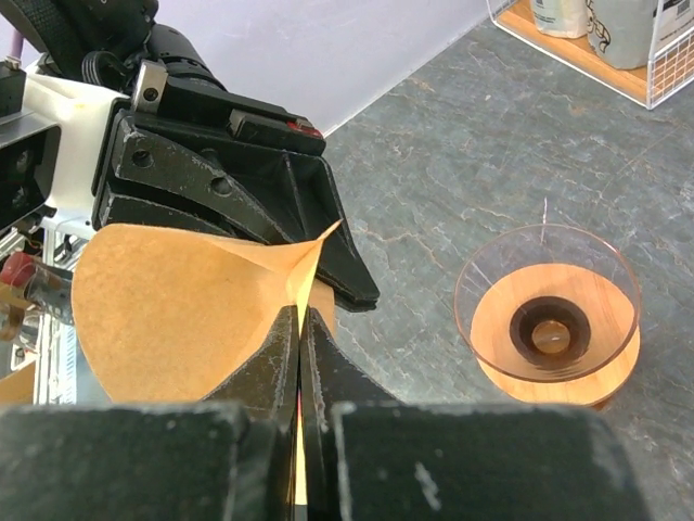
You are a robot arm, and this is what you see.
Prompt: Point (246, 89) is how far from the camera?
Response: 76.9 centimeters

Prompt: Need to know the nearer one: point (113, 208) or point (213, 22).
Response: point (113, 208)

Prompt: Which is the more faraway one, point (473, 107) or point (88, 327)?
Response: point (473, 107)

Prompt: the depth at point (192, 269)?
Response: 15.1 centimeters

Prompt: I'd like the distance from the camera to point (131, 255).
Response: 14.9 centimeters

